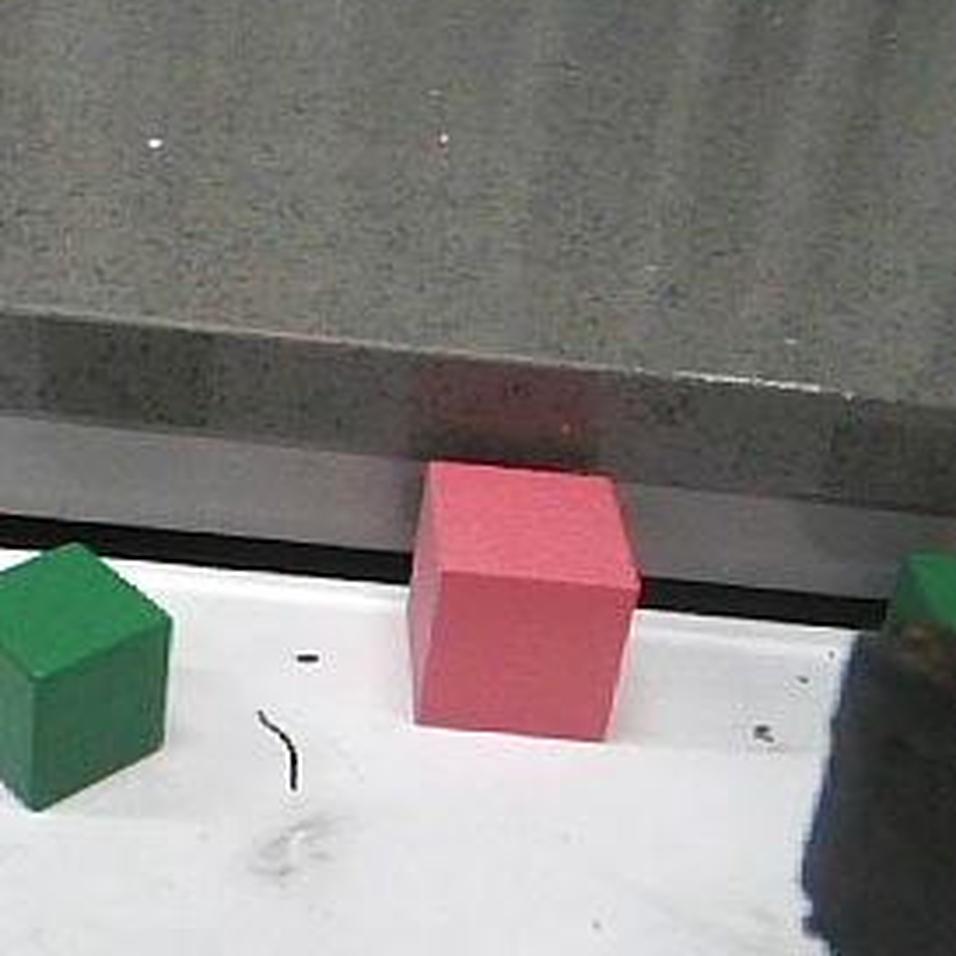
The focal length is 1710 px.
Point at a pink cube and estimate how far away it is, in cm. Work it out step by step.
Pixel: (523, 569)
Opposite edges: (512, 729), (536, 471)
Span in the image = sqrt((536 - 512)^2 + (729 - 471)^2) = 259 px
Physical span ≈ 8.1 cm
Distance from the camera = focal length * physical span / span in the image = 1710 * 8.1 / 259 = 53.5 cm
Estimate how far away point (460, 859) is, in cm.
48.7
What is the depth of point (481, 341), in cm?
56.4
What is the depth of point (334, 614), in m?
0.58
